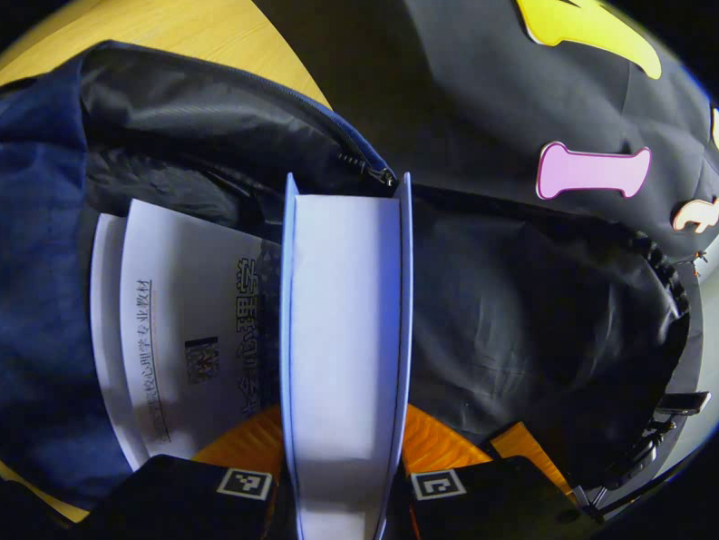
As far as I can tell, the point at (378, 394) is nine centimetres from the camera.
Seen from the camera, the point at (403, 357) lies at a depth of nine centimetres.
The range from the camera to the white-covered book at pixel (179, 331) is ten centimetres.
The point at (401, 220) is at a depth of ten centimetres.
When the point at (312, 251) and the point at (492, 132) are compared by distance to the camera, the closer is the point at (312, 251).
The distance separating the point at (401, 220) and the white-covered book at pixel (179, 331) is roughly ten centimetres.
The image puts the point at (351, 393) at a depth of nine centimetres.
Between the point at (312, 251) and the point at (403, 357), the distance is five centimetres.
